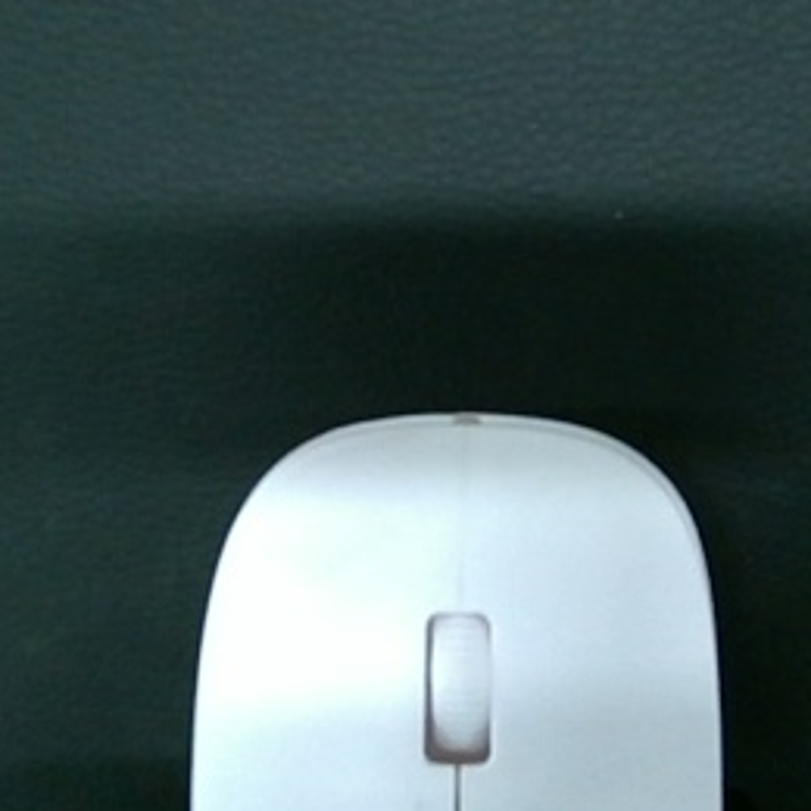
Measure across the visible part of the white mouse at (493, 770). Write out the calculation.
Real size: about 5.5 cm
Edge pixels: (194, 770), (718, 770)
Size in pixels = 718 - 194 = 524 px
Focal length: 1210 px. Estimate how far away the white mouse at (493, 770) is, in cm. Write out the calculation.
Depth = focal length * real size / size in pixels = 1210 * 5.5 / 524 = 12.7 cm
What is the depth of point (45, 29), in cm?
14.0
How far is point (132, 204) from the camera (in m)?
0.144
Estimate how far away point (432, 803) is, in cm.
12.5
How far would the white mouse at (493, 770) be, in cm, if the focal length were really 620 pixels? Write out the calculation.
Depth = focal length * real size / size in pixels = 620 * 5.5 / 524 = 6.5 cm
